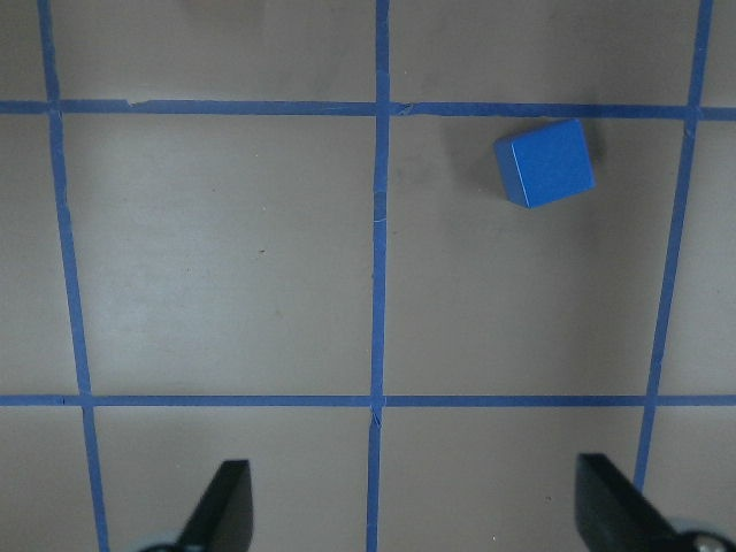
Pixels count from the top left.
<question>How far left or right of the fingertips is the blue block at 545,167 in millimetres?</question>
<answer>Right 107 millimetres.</answer>
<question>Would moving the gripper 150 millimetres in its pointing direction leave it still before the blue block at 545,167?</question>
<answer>Yes.</answer>
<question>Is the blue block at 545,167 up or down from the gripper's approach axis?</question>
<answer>Up.</answer>
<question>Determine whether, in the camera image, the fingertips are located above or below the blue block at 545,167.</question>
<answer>Below.</answer>
